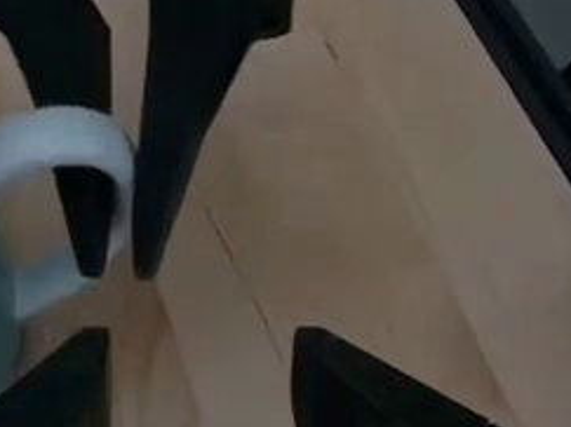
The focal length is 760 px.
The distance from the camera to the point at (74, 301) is 25 centimetres.
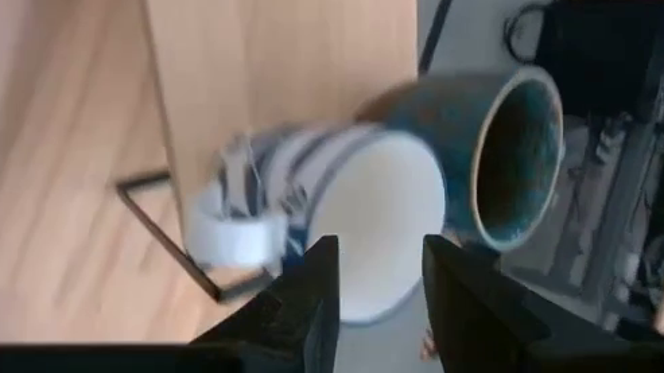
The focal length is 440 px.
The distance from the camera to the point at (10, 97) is 30 centimetres.
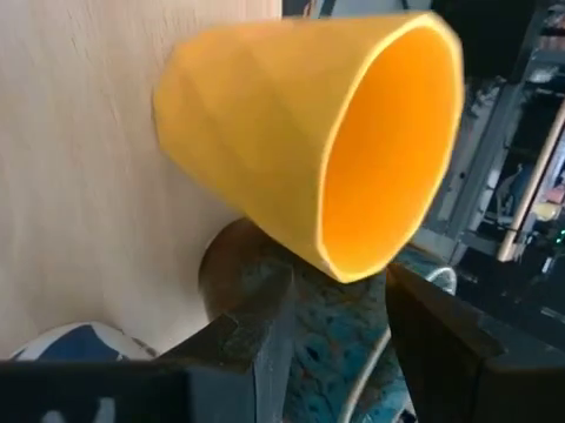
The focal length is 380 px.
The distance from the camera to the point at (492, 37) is 194 centimetres.
